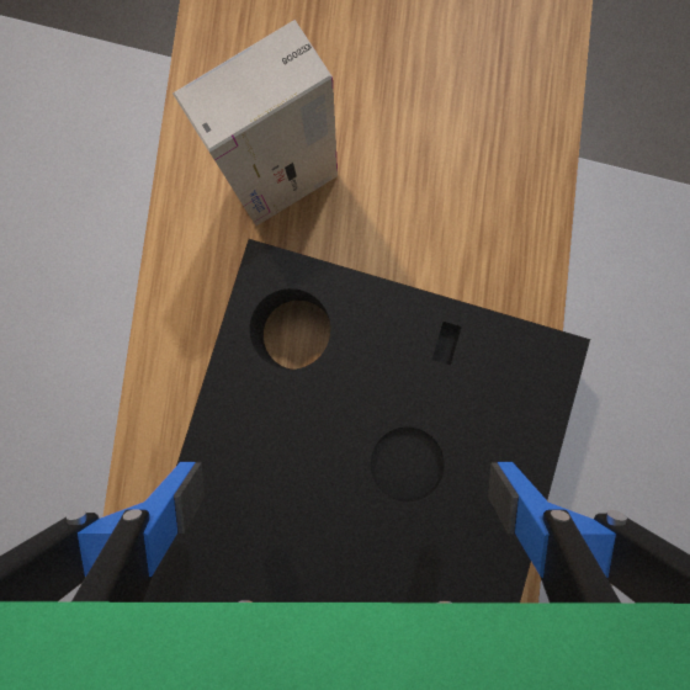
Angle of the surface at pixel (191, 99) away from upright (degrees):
90 deg
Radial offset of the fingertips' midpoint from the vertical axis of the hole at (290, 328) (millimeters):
63 mm
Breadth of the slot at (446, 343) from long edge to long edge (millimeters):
9 mm
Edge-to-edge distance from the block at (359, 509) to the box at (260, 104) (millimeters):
17 mm
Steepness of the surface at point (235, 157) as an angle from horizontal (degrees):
90 deg
